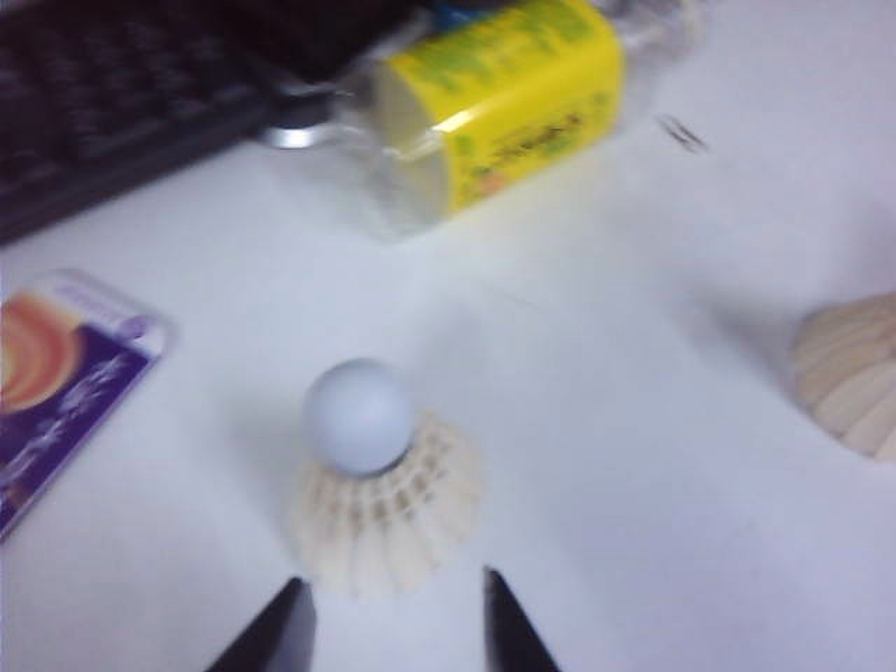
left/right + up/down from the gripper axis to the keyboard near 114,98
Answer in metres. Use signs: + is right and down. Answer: -0.142, -0.036
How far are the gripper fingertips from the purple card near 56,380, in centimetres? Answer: 19.7
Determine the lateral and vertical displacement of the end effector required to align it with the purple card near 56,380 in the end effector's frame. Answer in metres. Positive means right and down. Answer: -0.140, 0.048
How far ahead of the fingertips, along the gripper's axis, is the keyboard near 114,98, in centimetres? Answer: 22.5
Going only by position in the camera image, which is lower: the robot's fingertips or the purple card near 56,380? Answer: the robot's fingertips
